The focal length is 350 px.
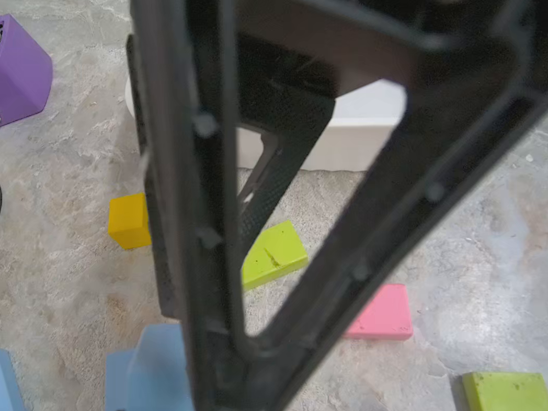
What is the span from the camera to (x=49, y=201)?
0.30m

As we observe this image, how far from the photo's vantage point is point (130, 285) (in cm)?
25.2

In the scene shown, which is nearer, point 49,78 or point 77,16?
point 49,78

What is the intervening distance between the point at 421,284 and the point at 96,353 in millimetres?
222

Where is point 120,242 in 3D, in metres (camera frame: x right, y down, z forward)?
(-0.122, 0.027, 0.256)

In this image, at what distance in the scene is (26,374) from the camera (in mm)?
225

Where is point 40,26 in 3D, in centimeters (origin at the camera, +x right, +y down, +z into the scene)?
(-32.1, -23.2, 43.5)

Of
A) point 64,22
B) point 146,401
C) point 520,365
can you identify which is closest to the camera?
point 146,401

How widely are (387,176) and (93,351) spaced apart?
0.807 feet

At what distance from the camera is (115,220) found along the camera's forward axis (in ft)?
0.81

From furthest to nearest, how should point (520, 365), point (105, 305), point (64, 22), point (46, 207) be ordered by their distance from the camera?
point (64, 22) → point (46, 207) → point (105, 305) → point (520, 365)

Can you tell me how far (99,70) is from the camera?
1.226 ft

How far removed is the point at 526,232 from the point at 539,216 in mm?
13

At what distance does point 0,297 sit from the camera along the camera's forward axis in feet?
0.84

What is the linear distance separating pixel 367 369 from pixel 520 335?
0.08 metres

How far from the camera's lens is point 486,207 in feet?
0.85

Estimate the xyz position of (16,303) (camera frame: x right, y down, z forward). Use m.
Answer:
(-0.216, 0.077, 0.252)

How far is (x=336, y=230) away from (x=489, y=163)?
0.02m

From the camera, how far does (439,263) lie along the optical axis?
0.24 m

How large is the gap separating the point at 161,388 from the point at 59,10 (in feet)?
1.77

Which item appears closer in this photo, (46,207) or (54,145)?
(46,207)

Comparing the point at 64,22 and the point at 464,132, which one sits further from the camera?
the point at 64,22

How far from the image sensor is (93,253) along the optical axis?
0.878 feet
